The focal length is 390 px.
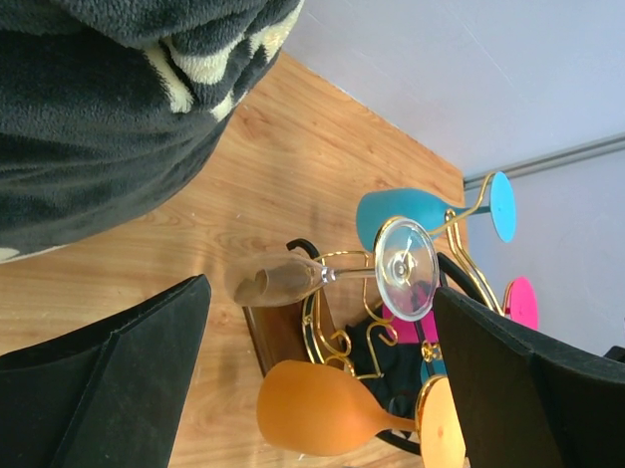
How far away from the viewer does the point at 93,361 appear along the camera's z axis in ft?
0.247

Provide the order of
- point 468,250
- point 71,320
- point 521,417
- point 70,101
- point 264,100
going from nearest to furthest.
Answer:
point 521,417 → point 70,101 → point 71,320 → point 264,100 → point 468,250

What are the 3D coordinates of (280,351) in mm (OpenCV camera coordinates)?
(-42, 155, 508)

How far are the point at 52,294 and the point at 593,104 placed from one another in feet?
3.012

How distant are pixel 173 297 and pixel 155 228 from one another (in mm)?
347

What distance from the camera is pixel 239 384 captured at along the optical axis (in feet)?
1.552

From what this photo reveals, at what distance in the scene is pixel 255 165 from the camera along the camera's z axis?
0.552 m

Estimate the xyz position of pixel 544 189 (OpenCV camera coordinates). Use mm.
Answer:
(571, -109, 939)

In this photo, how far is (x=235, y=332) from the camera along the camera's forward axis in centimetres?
48.3

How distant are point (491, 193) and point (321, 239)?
0.289 m

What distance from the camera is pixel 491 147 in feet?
2.998

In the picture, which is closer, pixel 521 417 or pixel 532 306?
pixel 521 417

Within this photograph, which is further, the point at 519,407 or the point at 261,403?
the point at 261,403

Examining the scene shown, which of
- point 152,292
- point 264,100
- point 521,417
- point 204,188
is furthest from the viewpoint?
point 264,100

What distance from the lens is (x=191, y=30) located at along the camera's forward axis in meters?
0.116

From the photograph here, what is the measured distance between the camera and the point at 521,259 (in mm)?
944

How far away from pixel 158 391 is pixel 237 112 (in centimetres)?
49.3

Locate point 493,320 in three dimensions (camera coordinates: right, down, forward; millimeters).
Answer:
(48, 23, 102)

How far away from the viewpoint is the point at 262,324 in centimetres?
49.7

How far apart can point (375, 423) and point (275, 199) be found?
34.2cm

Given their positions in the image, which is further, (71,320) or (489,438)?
(71,320)

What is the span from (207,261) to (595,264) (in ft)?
2.723

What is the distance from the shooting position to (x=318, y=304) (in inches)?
21.02
